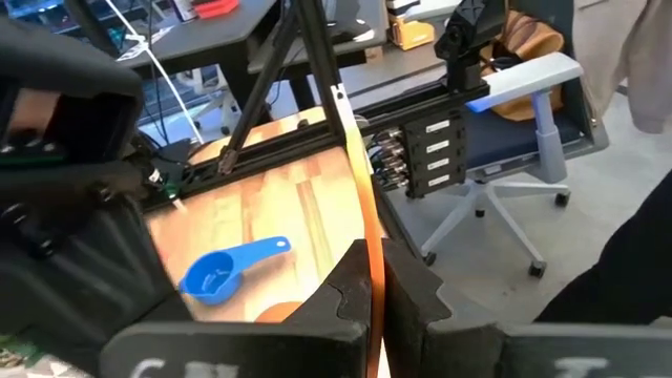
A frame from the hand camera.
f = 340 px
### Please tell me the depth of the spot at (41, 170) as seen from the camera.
8.3 centimetres

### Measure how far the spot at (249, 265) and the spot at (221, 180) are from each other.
23.4 centimetres

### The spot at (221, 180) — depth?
59.5 centimetres

